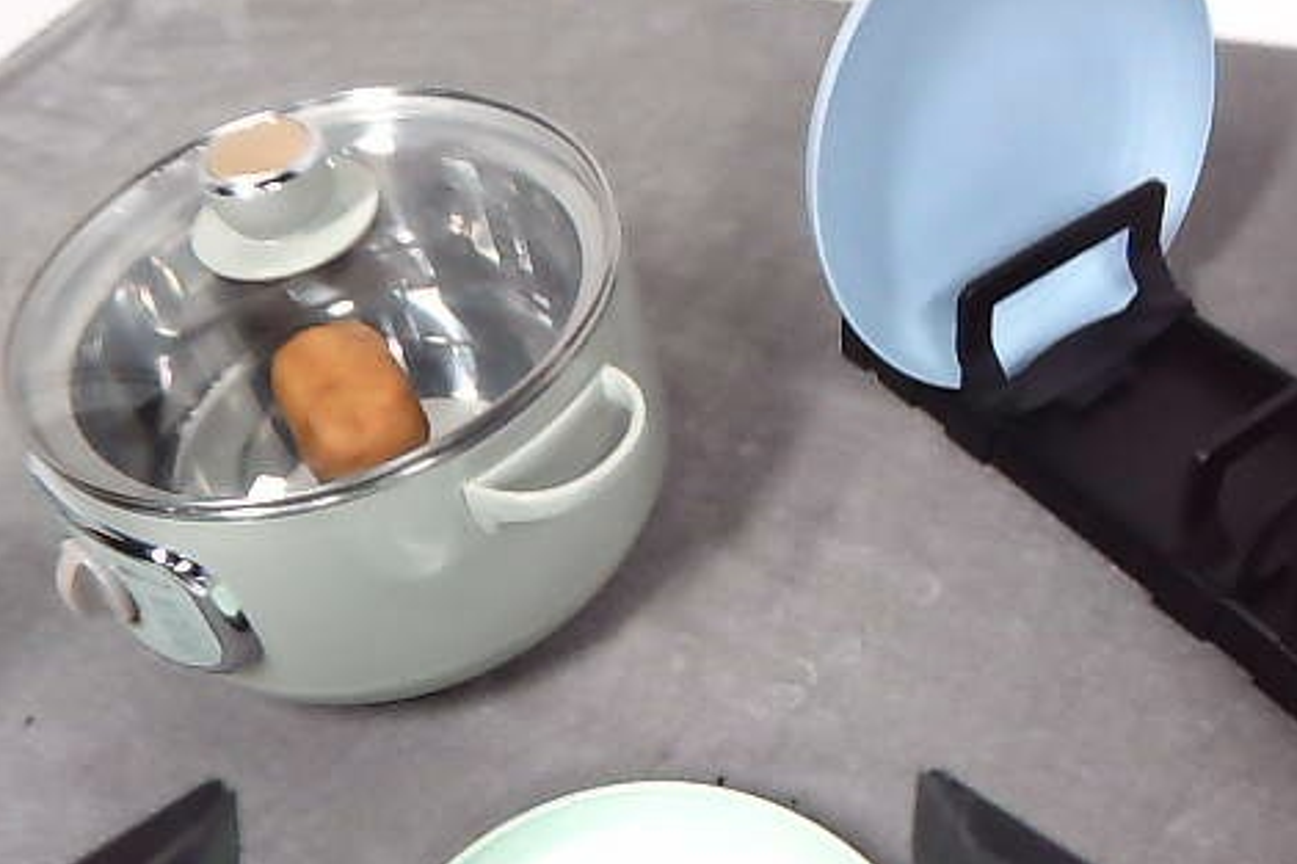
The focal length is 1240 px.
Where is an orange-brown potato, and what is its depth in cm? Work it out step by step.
Location: (346, 398)
Endpoints: (289, 421), (402, 370)
Apparent span = √((402 − 289)² + (421 − 370)²) = 124 px
True span ≈ 4.9 cm
Depth = focal length × true span ÷ apparent span = 1240 × 4.9 ÷ 124 = 49.0 cm
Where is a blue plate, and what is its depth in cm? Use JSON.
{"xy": [1022, 73], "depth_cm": 51.8}
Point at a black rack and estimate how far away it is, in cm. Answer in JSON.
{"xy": [1265, 506], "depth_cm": 47.5}
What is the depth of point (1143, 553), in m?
0.472
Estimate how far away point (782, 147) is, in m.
0.705
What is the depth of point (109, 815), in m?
0.500
